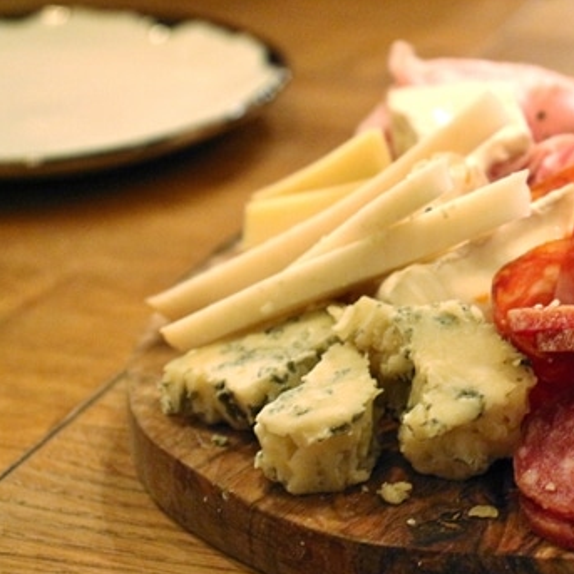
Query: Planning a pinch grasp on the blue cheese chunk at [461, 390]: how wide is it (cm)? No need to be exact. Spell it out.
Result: Four centimetres.
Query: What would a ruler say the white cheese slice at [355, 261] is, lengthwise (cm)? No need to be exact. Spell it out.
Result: Twelve centimetres.
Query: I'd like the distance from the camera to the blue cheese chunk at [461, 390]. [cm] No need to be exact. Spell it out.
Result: Fifty centimetres.
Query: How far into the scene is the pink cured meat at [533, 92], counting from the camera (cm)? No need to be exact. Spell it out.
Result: Sixty-nine centimetres.
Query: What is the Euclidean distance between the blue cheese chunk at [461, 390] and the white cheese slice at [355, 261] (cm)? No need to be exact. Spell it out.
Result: Seven centimetres.
